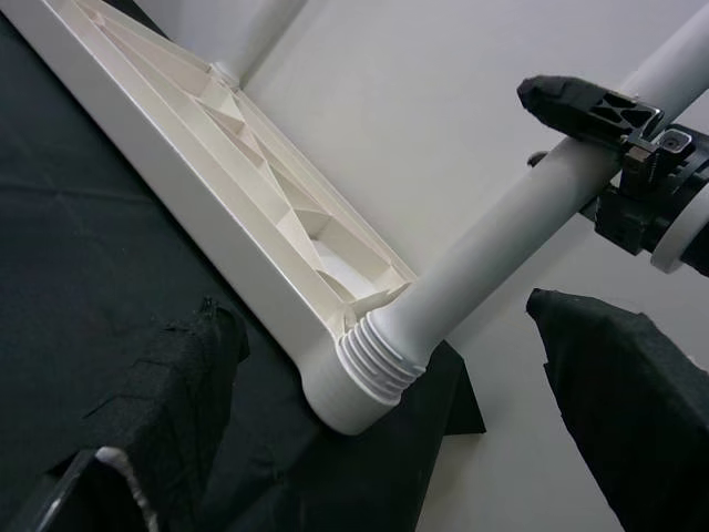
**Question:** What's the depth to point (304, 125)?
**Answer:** 671 mm.

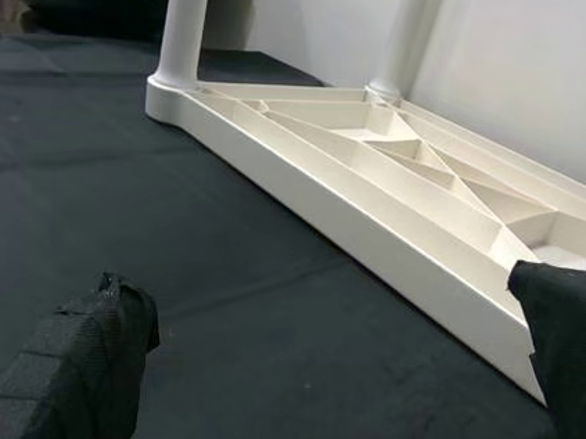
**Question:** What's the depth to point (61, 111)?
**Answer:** 478 mm.

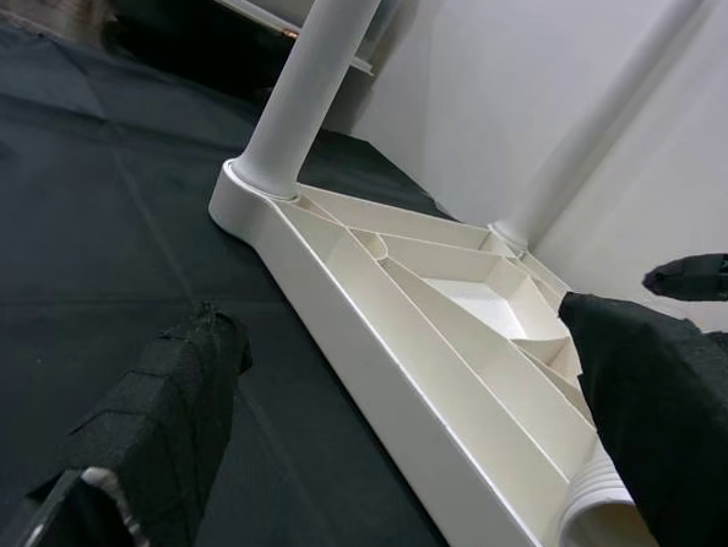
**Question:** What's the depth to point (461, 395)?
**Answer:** 242 mm.

